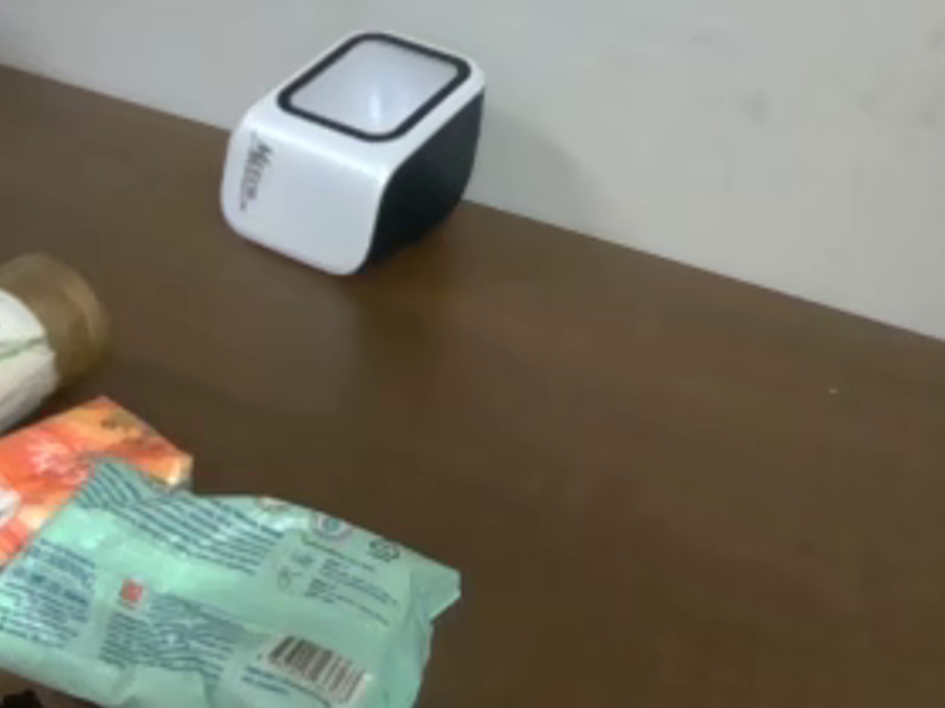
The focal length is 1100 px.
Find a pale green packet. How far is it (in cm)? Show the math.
Position in the image: (218, 611)
Edge pixels: (28, 546), (417, 685)
Size in the image = √((417 − 28)² + (685 − 546)²) = 413 px
Real size ≈ 10.8 cm
Depth = focal length × real size / size in the image = 1100 × 10.8 / 413 = 28.8 cm
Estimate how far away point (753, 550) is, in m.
0.408
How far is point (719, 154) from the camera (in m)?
0.597
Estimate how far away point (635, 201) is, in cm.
62.3
